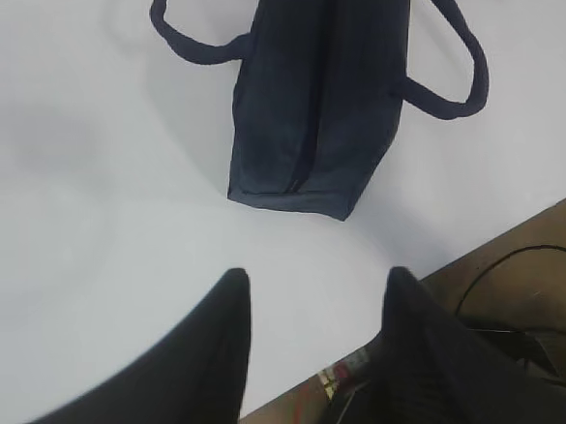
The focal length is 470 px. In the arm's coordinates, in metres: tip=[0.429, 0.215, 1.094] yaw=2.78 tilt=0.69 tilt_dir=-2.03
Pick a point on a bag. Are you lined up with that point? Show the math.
Bag: at (322, 163)
Spot straight below the gripper: (281, 325)
Offset right in the picture ≈ 0.024 m
Offset up in the picture ≈ 0.115 m
Picture right, in the arm's axes = (cos(yaw), sin(yaw)) = (cos(2.78), sin(2.78)) = (-0.935, 0.354)
Picture up, in the arm's axes = (-sin(yaw), cos(yaw)) = (-0.354, -0.935)
Move = offset right × picture right + offset up × picture up = 0.024 × (-0.935, 0.354) + 0.115 × (-0.354, -0.935) = (-0.063, -0.099) m
Target = tip + move = (0.429, 0.215) + (-0.063, -0.099) = (0.366, 0.116) m
Length of the move = √((-0.063)² + (-0.099)²) = 0.117 m
Lined up (within 0.02 m)? 0.117 ≥ 0.02, so no
